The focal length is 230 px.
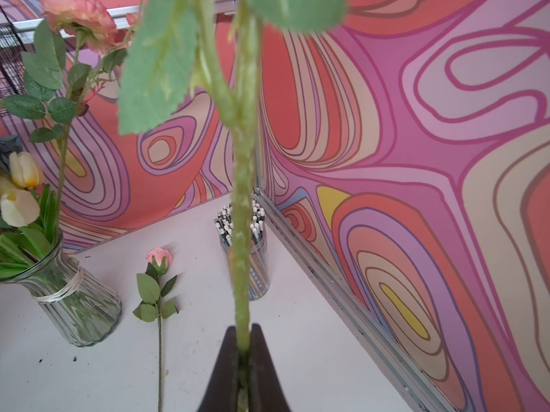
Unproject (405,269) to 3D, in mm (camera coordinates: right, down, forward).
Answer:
(195, 90, 380)

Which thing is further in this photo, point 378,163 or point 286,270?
point 286,270

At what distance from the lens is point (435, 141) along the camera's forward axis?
275 mm

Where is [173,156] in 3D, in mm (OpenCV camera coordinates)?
(-285, -129, 612)

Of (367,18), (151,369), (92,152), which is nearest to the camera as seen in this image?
(367,18)

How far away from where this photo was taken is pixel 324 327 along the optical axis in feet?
1.438

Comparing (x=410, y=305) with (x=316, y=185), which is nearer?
(x=410, y=305)

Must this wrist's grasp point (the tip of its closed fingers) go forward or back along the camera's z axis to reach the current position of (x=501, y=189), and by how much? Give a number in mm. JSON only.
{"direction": "forward", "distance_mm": 147}

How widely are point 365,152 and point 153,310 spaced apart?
0.458m

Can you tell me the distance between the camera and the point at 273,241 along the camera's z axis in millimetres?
585

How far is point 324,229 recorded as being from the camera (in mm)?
547

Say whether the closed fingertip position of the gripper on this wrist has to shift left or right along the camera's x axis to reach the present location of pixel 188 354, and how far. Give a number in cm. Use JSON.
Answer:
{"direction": "left", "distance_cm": 14.5}

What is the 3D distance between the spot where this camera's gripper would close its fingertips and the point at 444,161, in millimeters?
280

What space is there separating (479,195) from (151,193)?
0.671 metres

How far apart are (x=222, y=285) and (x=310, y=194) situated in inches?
10.81

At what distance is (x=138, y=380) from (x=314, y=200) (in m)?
0.463

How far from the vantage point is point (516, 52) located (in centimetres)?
20.1

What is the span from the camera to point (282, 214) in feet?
2.321

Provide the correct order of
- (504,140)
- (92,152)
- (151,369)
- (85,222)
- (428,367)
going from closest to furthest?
(504,140), (151,369), (428,367), (92,152), (85,222)

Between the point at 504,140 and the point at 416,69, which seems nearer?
the point at 504,140

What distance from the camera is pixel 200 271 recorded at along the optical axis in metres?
0.524

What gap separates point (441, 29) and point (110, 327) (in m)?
0.622

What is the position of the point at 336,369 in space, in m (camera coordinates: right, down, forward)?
(0.097, 0.248, 0.390)

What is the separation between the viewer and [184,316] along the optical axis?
0.448 metres

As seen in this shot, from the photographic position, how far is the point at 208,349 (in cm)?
40.5

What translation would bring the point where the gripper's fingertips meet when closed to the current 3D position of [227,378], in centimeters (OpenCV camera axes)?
(-0.2, -0.4, -2.9)

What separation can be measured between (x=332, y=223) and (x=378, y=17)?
326 millimetres
